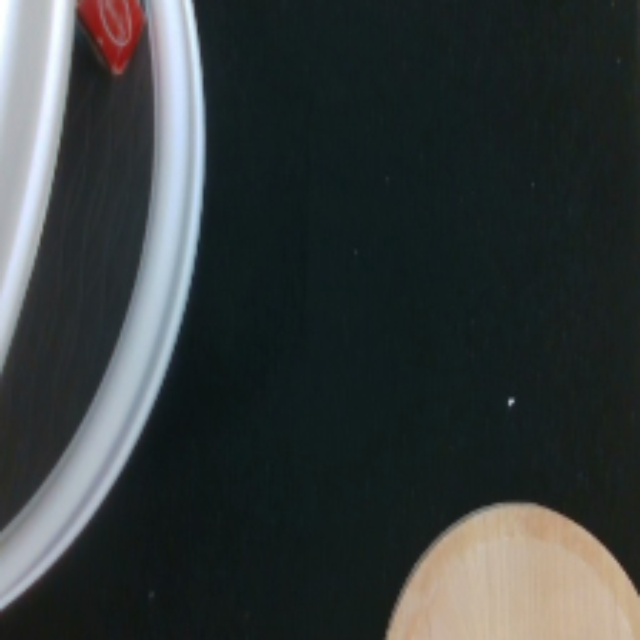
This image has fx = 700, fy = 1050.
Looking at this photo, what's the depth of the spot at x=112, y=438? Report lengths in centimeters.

Approx. 28.7cm.

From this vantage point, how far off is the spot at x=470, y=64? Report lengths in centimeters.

Approx. 32.1cm.

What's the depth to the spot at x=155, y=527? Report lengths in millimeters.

Approx. 312mm.

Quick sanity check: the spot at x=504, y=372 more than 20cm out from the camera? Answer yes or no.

Yes.

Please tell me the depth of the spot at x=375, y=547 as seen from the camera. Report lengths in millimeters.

Approx. 312mm.

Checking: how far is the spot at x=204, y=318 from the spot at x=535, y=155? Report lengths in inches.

Approx. 6.2in.

